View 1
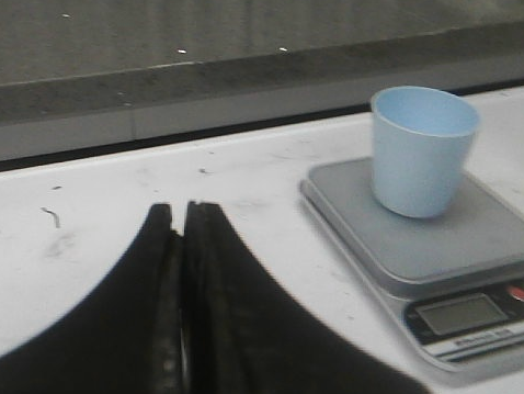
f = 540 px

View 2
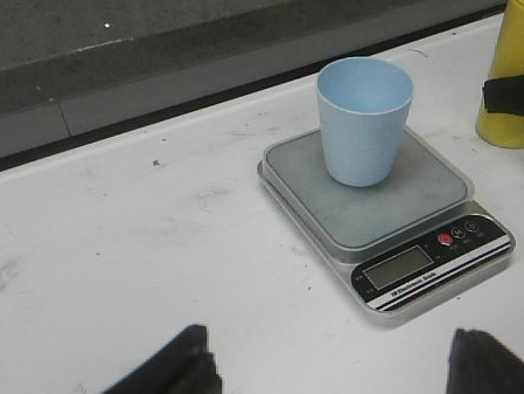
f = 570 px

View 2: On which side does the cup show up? right
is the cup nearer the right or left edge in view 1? right
